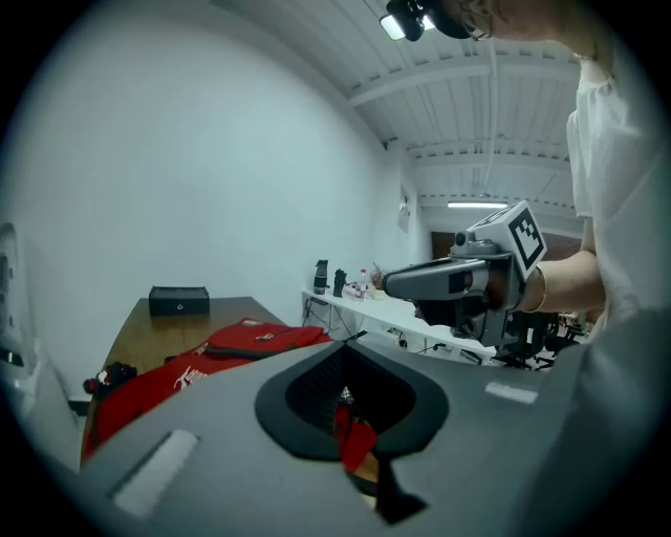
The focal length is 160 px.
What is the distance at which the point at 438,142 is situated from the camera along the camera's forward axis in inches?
63.78

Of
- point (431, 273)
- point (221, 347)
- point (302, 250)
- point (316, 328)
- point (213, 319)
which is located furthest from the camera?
point (302, 250)

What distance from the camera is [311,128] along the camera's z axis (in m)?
0.977

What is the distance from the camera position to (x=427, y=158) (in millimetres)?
2017

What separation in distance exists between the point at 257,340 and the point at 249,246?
72.3 centimetres

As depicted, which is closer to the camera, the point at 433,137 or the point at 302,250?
the point at 302,250

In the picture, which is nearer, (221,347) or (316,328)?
(221,347)

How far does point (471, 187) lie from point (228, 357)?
396.4 cm

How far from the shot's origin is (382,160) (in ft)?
6.024

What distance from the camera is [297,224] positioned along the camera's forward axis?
1.049 m

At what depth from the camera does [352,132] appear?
1.333 m

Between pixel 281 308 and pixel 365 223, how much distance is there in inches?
48.02

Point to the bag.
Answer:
[246,338]

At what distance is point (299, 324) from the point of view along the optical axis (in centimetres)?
118.0

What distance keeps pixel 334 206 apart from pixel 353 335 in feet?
4.588

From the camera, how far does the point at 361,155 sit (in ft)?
4.850

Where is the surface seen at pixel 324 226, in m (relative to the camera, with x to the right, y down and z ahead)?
(-0.106, -0.337, 1.247)

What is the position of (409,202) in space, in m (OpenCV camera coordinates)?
(1.060, -0.961, 2.131)
